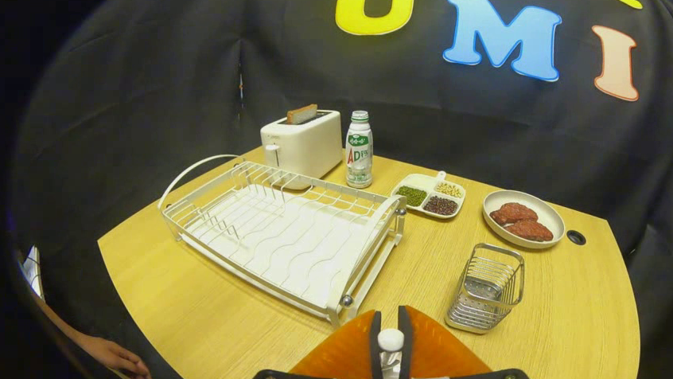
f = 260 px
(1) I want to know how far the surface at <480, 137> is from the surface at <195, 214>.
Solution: 0.781 m.
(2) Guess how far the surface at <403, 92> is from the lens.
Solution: 0.722 m.
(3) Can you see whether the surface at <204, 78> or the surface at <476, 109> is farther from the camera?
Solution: The surface at <204, 78>.
